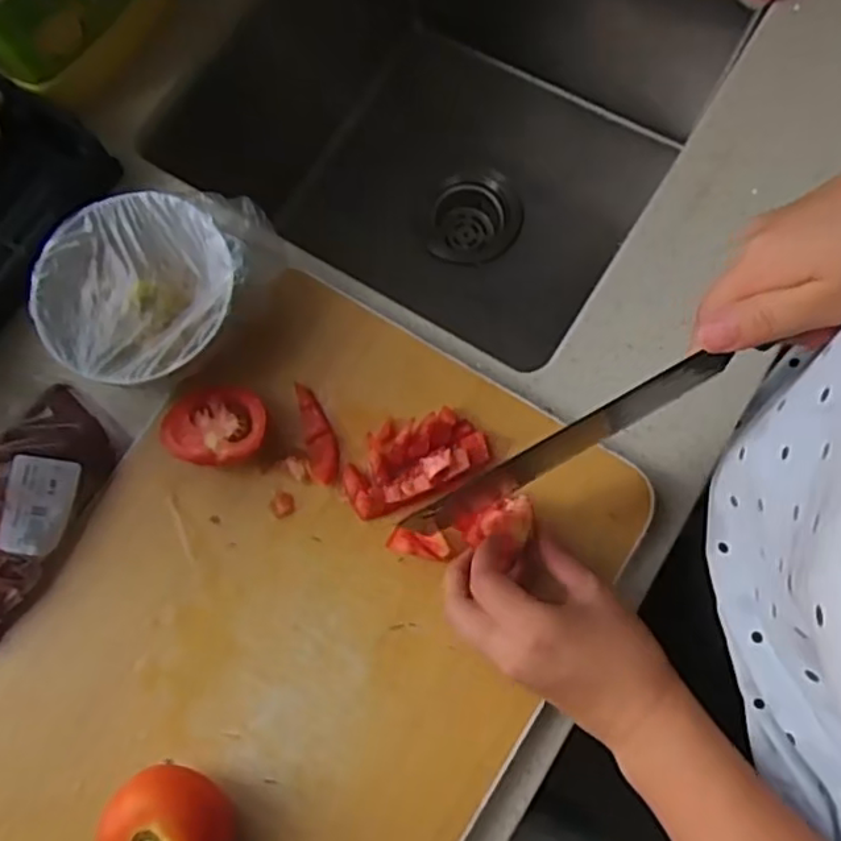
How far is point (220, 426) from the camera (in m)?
0.451
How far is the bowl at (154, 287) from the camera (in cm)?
47.9
